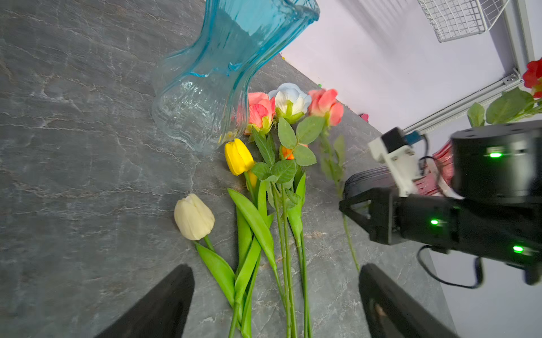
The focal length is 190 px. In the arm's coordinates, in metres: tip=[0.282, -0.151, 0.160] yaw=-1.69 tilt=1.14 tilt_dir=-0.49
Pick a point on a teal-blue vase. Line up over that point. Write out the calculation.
Teal-blue vase: at (202, 76)
Where the gripper would land: (186, 281)
Error right in the image ≈ -0.050 m, after correcting for the viewing angle (in raw pixels, the point is right of the landing spot)
Error up in the image ≈ 0.153 m
Image right, in the arm's axes = (cos(yaw), sin(yaw)) = (cos(-1.69), sin(-1.69)) = (-0.119, -0.993)
Image up, in the arm's axes = (-sin(yaw), cos(yaw)) = (0.993, -0.119)
Move = error right × image right + error up × image up = -0.050 × (-0.119, -0.993) + 0.153 × (0.993, -0.119) = (0.158, 0.031) m
New position = tip + move = (0.282, -0.151) + (0.158, 0.031) = (0.440, -0.120) m
Distance to move = √(0.158² + 0.031²) = 0.161 m
Already lined up (within 0.02 m)? 0.161 ≥ 0.02, so no
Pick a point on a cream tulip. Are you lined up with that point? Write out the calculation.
Cream tulip: at (194, 217)
Where the gripper would land: (186, 281)
Error right in the image ≈ -0.013 m, after correcting for the viewing angle (in raw pixels, the point is right of the landing spot)
Error up in the image ≈ 0.052 m
Image right, in the arm's axes = (cos(yaw), sin(yaw)) = (cos(-1.69), sin(-1.69)) = (-0.119, -0.993)
Image up, in the arm's axes = (-sin(yaw), cos(yaw)) = (0.993, -0.119)
Move = error right × image right + error up × image up = -0.013 × (-0.119, -0.993) + 0.052 × (0.993, -0.119) = (0.053, 0.007) m
New position = tip + move = (0.282, -0.151) + (0.053, 0.007) = (0.335, -0.144) m
Distance to move = √(0.053² + 0.007²) = 0.053 m
Lined up (within 0.02 m)? 0.053 ≥ 0.02, so no
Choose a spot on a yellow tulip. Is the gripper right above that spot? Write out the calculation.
Yellow tulip: at (240, 160)
Where the gripper would land: (186, 281)
Error right in the image ≈ 0.027 m
Error up in the image ≈ 0.127 m
Image right, in the arm's axes = (cos(yaw), sin(yaw)) = (cos(-1.69), sin(-1.69)) = (-0.119, -0.993)
Image up, in the arm's axes = (-sin(yaw), cos(yaw)) = (0.993, -0.119)
Move = error right × image right + error up × image up = 0.027 × (-0.119, -0.993) + 0.127 × (0.993, -0.119) = (0.123, -0.042) m
New position = tip + move = (0.282, -0.151) + (0.123, -0.042) = (0.405, -0.193) m
Distance to move = √(0.123² + (-0.042)²) = 0.130 m
Lined up (within 0.02 m)? 0.130 ≥ 0.02, so no
